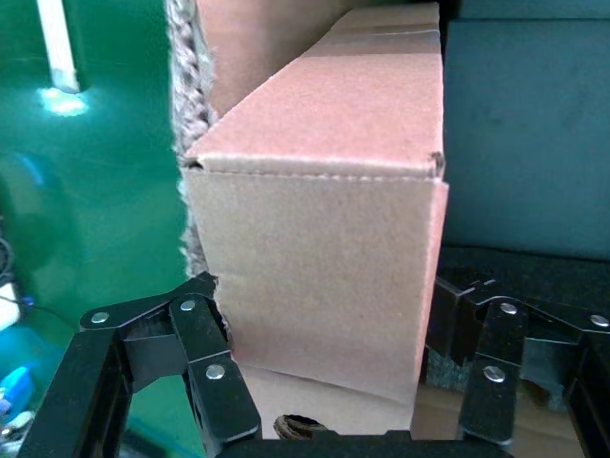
**Question:** Now find how far the spot at <68, 441> is from the spot at <584, 92>. Answer in centimetres. No need to be exact.
**Answer:** Approx. 37 centimetres

**Question:** How far does the spot at <584, 92> lie from the point of view of this shot (centimetres)? No need to be exact.
**Answer:** Approx. 32 centimetres

**Question:** Estimate how far from the lens the spot at <48, 411> is. Answer in centimetres. No need to be exact.
**Answer:** Approx. 9 centimetres

**Question:** Checking: how far is the spot at <602, 85> from my camera right now (centimetres)? No need to be exact.
**Answer:** Approx. 31 centimetres

**Question:** Let me know the depth of the spot at <539, 122>. Answer in centimetres. No need to be exact.
**Answer:** Approx. 33 centimetres

